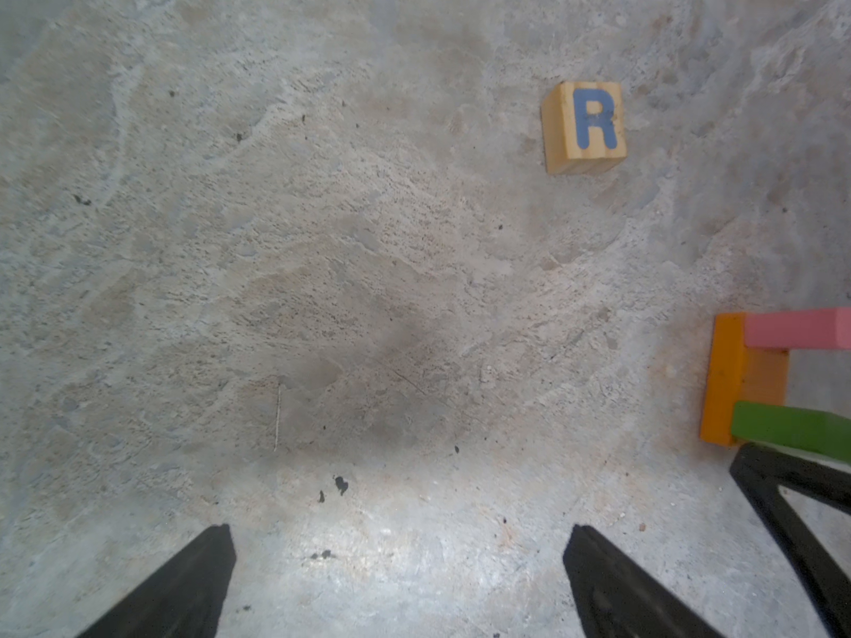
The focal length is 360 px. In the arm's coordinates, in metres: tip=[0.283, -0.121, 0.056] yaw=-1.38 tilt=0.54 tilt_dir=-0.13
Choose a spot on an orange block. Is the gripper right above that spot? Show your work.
Orange block: pixel (748, 373)
Going straight down, the gripper lands at: (372, 479)
Gap right in the image ≈ 0.169 m
Gap up in the image ≈ 0.040 m
Image right, in the arm's axes = (cos(yaw), sin(yaw)) = (cos(-1.38), sin(-1.38)) = (0.190, -0.982)
Image up, in the arm's axes = (-sin(yaw), cos(yaw)) = (0.982, 0.190)
Move = gap right × image right + gap up × image up = 0.169 × (0.190, -0.982) + 0.040 × (0.982, 0.190) = (0.071, -0.158) m
Target = tip + move = (0.283, -0.121) + (0.071, -0.158) = (0.354, -0.279) m
Distance to move = √(0.071² + (-0.158)²) = 0.173 m
Lined up (within 0.02 m)? 0.173 ≥ 0.02, so no
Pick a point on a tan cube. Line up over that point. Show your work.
Tan cube: pixel (582, 107)
Going straight down, the gripper lands at: (372, 479)
Gap right in the image ≈ 0.085 m
Gap up in the image ≈ 0.143 m
Image right, in the arm's axes = (cos(yaw), sin(yaw)) = (cos(-1.38), sin(-1.38)) = (0.190, -0.982)
Image up, in the arm's axes = (-sin(yaw), cos(yaw)) = (0.982, 0.190)
Move = gap right × image right + gap up × image up = 0.085 × (0.190, -0.982) + 0.143 × (0.982, 0.190) = (0.157, -0.056) m
Target = tip + move = (0.283, -0.121) + (0.157, -0.056) = (0.440, -0.177) m
Distance to move = √(0.157² + (-0.056)²) = 0.167 m
Lined up to begin with (within 0.02 m)? 0.167 ≥ 0.02, so no
